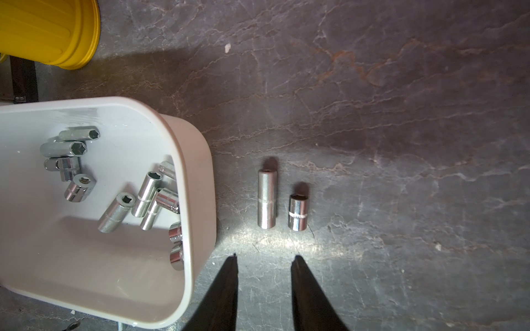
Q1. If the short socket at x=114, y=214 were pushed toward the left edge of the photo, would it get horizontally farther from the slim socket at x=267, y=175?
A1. yes

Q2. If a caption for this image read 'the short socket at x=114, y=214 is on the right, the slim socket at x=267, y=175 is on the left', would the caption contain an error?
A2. yes

